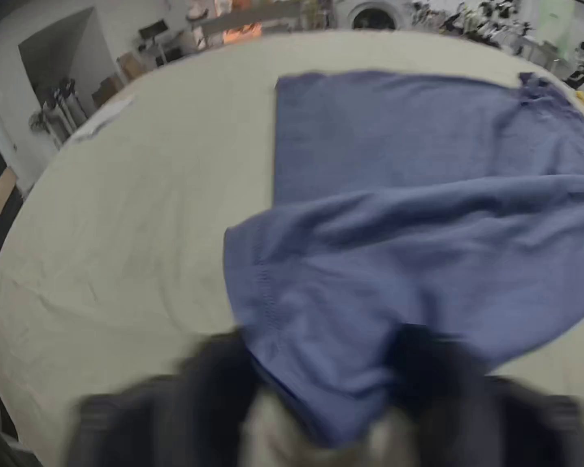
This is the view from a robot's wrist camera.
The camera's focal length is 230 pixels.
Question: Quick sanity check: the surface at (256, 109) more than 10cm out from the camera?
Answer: Yes.

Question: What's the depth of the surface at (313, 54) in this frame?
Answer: 36.6cm.

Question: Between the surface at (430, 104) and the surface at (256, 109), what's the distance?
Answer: 19.7cm.

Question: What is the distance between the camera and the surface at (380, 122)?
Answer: 19.5cm.

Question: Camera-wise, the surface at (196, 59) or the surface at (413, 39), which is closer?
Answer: The surface at (413, 39).

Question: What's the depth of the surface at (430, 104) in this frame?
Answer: 19.6cm.

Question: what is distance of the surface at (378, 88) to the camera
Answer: 21.9cm.

